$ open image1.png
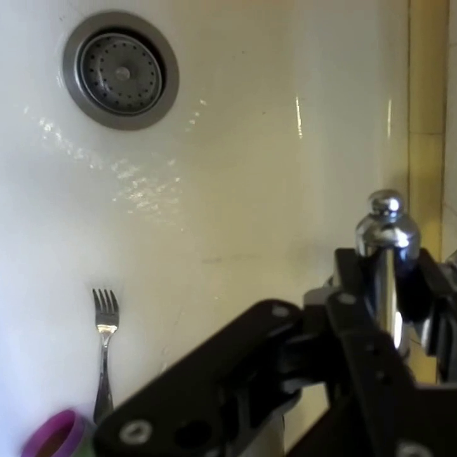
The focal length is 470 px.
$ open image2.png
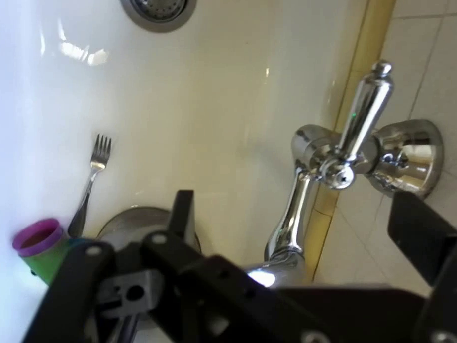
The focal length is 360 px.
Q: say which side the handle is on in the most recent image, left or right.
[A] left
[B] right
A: [B]
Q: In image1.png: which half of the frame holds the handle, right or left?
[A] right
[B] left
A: [B]
